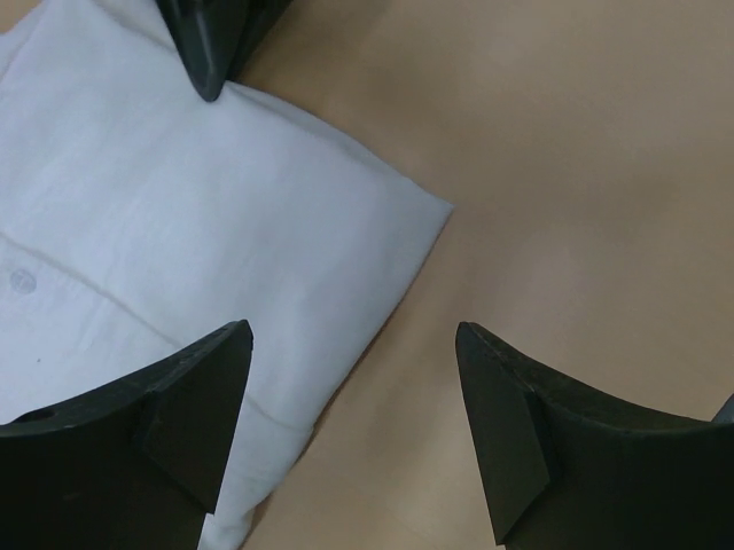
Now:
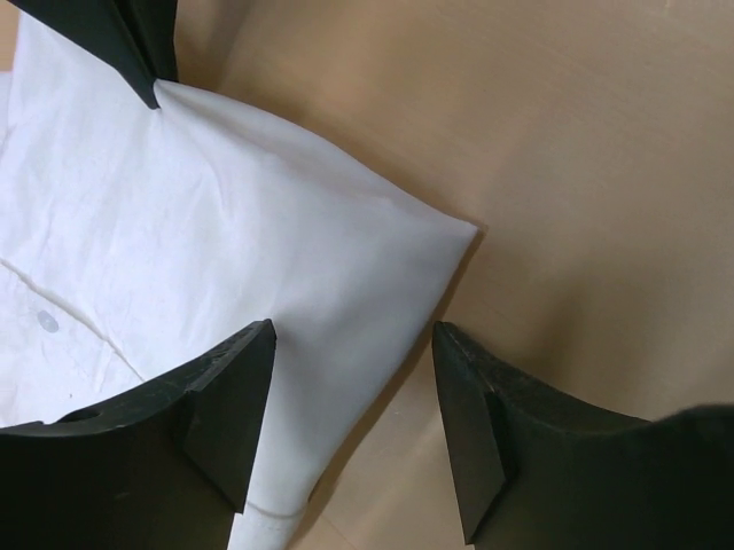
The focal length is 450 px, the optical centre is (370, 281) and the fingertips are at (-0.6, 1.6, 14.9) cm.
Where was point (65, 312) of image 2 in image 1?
[57, 269]
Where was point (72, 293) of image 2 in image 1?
[69, 251]
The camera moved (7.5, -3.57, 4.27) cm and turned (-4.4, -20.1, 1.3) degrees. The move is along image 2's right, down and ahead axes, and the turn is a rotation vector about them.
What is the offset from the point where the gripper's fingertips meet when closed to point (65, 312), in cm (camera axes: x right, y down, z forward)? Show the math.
In image 1: (57, 269)
Lens distortion: small
With the camera's turn undone = (57, 269) rotated by (4.4, 20.1, -1.3) degrees = (251, 243)
Shift in x = 251 − 65 = 186 px
Pixels from centre = 251 − 370 = -119 px
Depth = (focal length × move right − pixels from centre × move ahead) / shift = (450 × 7.5 − (-119) × 4.27) / 186 = (3375 − (-508.13)) / 186 = 3883.13 / 186 = 20.9 cm
Right of the camera = (x − centre x) × depth / focal length = (65 − 370) × 20.9 / 450 = -14.2 cm
Down from the camera = (y − centre y) × depth / focal length = (312 − 281) × 20.9 / 450 = 1.4 cm
From the fingertips = (right, down, depth) − fingertips = (-14.2, 1.4, 20.9) − (-0.6, 1.6, 14.9) = (-13.6, -0.2, 6.0) cm
Would the fingertips close on that exact spot? no
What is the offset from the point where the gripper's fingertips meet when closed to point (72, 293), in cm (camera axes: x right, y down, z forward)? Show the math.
In image 1: (69, 251)
Lens distortion: small
With the camera's turn undone = (69, 251) rotated by (4.4, 20.1, -1.3) degrees = (258, 227)
Shift in x = 258 − 72 = 186 px
Pixels from centre = 258 − 370 = -112 px
Depth = (focal length × move right − pixels from centre × move ahead) / shift = (450 × 7.5 − (-112) × 4.27) / 186 = (3375 − (-478.24)) / 186 = 3853.24 / 186 = 20.7 cm
Right of the camera = (x − centre x) × depth / focal length = (72 − 370) × 20.7 / 450 = -13.7 cm
Down from the camera = (y − centre y) × depth / focal length = (293 − 281) × 20.7 / 450 = 0.6 cm
From the fingertips = (right, down, depth) − fingertips = (-13.7, 0.6, 20.7) − (-0.6, 1.6, 14.9) = (-13.1, -1.0, 5.8) cm
Would the fingertips close on that exact spot? no
